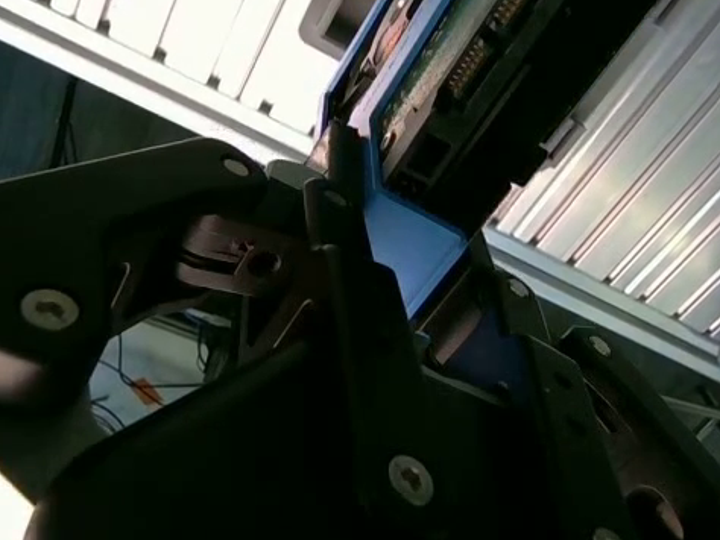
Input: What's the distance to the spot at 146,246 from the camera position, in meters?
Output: About 0.093 meters
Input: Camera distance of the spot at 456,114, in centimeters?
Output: About 12.6 centimeters
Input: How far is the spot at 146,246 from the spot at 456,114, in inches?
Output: About 2.7 inches
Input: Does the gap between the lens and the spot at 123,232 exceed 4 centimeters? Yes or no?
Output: Yes
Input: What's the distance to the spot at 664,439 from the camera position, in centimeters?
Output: About 10.5 centimeters
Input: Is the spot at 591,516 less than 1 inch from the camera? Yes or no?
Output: No
